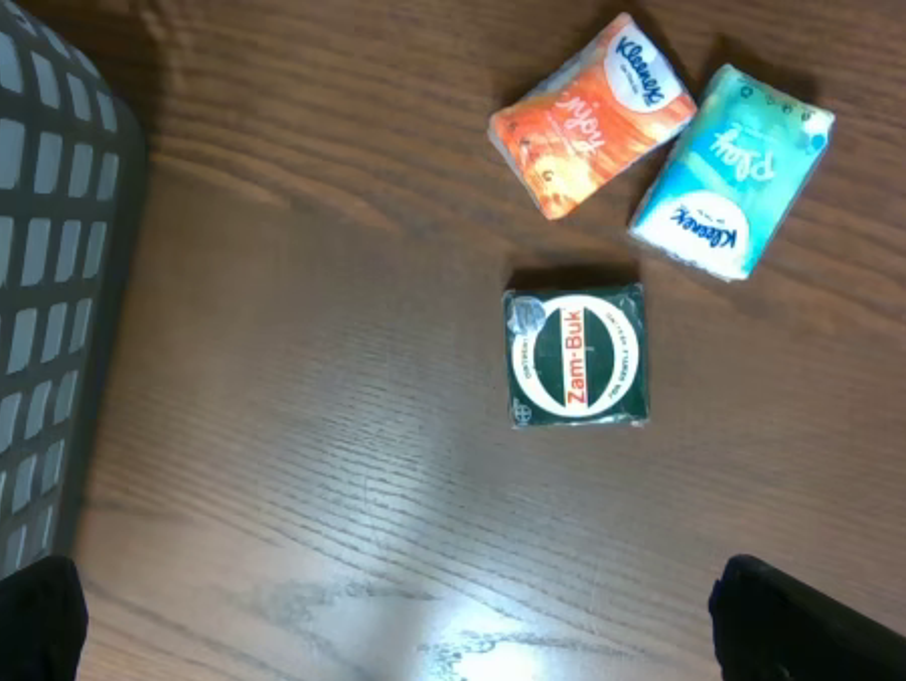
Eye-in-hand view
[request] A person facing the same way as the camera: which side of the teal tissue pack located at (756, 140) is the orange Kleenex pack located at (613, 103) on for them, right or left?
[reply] Left
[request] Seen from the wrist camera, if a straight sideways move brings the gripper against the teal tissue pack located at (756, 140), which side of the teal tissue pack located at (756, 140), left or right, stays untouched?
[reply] Right
